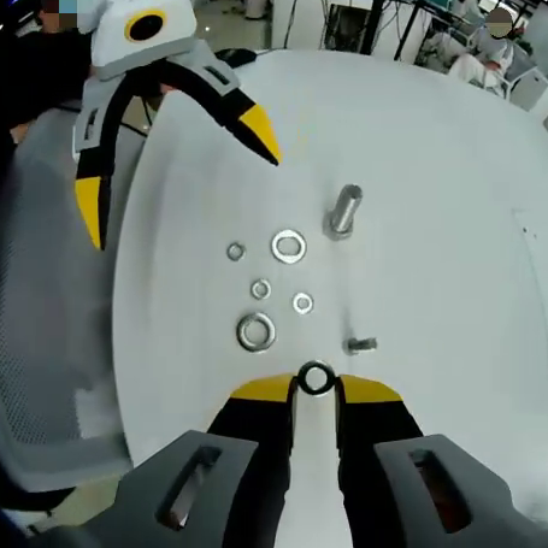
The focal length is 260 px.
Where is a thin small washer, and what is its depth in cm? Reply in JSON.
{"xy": [255, 318], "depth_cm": 22.5}
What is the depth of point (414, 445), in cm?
5.2
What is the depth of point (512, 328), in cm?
24.7
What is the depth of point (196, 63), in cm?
13.6
